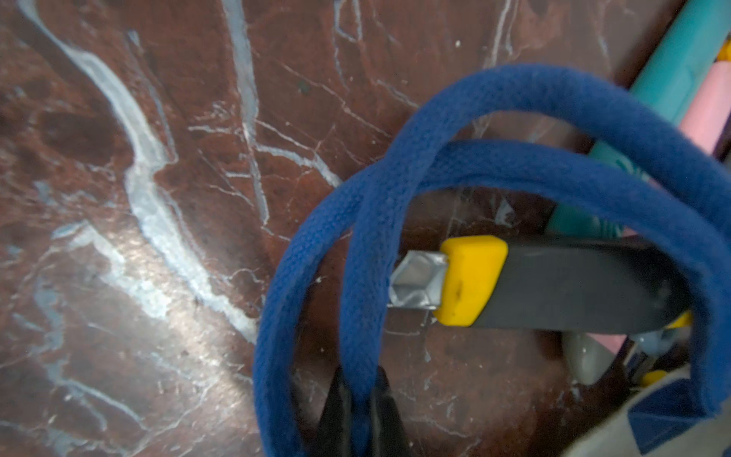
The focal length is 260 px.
Work out how far the art knife at (573,284) is from the camera's viewpoint. No need to be exact. Answer in a sentence. The distance from the camera to the art knife at (573,284) is 9 centimeters.
What distance is pixel (237,386) from the camera at? No need to be exact. Answer in a sentence. In camera coordinates, pixel (237,386) has a depth of 9 centimeters.
What is the distance between the camera and pixel (155,403)? No need to be exact. Answer in a sentence. The distance from the camera to pixel (155,403) comes out to 9 centimeters.
Find the distance between pixel (130,421) and the camera. No need to be exact. Answer in a sentence. The distance between the lens and pixel (130,421) is 9 centimeters.
Is pixel (425,321) farther from the camera than pixel (355,51), or is it the other way around? Answer in a sentence. Between pixel (425,321) and pixel (355,51), the greater distance from the camera belongs to pixel (425,321).
Find the depth of pixel (112,202). No need to be exact. Answer in a sentence. Relative to the camera, pixel (112,202) sits at a depth of 8 centimeters.
depth of pixel (555,389)
No need to be exact. Answer in a sentence. Measured from the camera, pixel (555,389) is 14 centimeters away.
Distance between pixel (112,202) and the art knife at (573,284) please
No need to be exact. Answer in a sentence. The real-world distance between pixel (112,202) and the art knife at (573,284) is approximately 15 centimeters.
